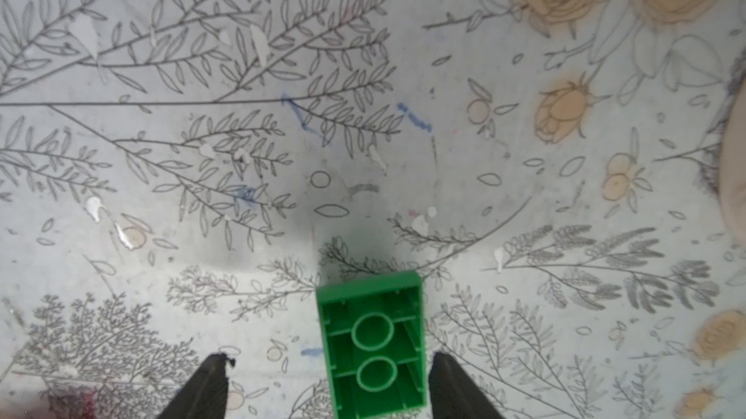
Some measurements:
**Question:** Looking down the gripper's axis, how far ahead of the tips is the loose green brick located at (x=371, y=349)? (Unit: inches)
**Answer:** approximately 0.4 in

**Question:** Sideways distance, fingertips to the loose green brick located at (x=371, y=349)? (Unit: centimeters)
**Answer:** 1.3 cm to the right

